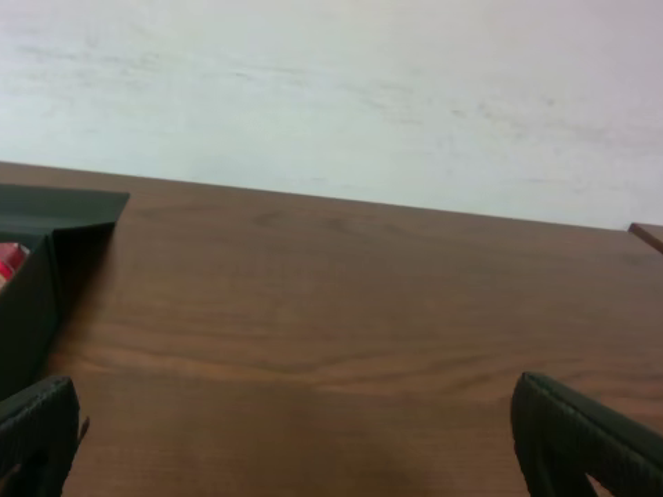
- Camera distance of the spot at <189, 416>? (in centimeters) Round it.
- about 29 centimeters
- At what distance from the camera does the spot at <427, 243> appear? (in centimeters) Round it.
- about 56 centimeters
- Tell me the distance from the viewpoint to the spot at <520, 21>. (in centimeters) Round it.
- about 57 centimeters
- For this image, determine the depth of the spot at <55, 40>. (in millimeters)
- about 526 millimeters
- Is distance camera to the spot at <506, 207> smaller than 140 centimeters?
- yes
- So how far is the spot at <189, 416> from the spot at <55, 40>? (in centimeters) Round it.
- about 51 centimeters
